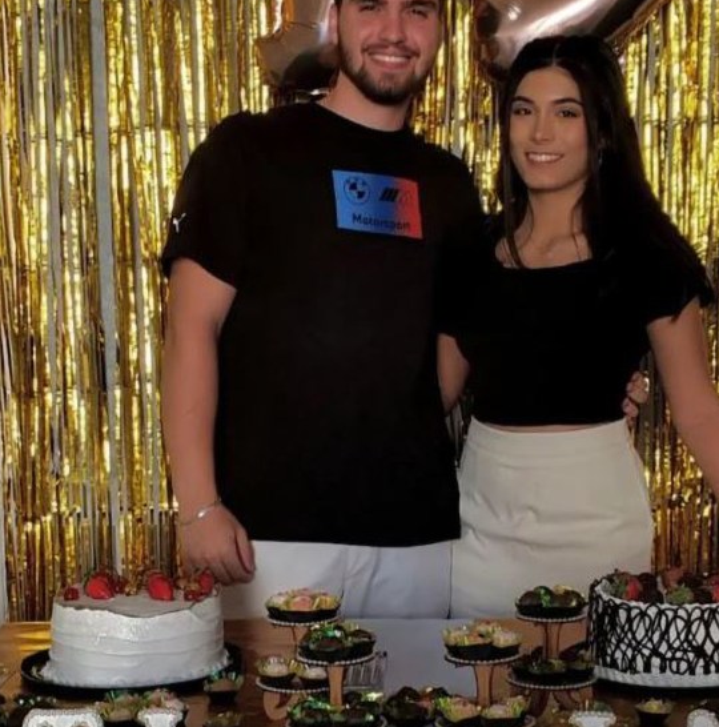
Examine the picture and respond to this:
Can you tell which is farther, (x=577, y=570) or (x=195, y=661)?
(x=577, y=570)

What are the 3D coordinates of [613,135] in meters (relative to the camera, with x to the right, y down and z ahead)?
(0.36, -0.33, 1.89)

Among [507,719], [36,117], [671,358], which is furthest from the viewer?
[36,117]

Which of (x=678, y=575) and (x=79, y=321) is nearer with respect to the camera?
(x=678, y=575)

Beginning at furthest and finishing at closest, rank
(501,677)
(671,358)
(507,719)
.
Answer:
(671,358) > (501,677) > (507,719)

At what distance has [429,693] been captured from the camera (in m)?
1.21

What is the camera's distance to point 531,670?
3.92 feet

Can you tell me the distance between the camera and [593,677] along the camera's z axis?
1195 millimetres

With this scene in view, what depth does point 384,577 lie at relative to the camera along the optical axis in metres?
1.97

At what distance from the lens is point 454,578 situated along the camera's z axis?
6.37 ft

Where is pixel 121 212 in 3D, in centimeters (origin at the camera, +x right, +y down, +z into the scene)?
(-41, -26, 234)

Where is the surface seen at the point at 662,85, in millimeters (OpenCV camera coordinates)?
(516, -473, 2237)

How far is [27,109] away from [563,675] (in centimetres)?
154

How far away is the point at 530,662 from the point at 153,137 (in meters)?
1.38

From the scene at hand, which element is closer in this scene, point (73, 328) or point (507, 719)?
point (507, 719)

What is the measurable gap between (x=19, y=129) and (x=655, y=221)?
112cm

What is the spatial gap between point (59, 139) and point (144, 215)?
0.19 m

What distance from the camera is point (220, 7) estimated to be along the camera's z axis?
7.48ft

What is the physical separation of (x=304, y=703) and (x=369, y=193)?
101cm

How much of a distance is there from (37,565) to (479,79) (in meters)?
1.14

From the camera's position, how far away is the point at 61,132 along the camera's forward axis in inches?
91.8

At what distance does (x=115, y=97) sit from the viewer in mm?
2313

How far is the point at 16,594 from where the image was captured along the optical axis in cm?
243
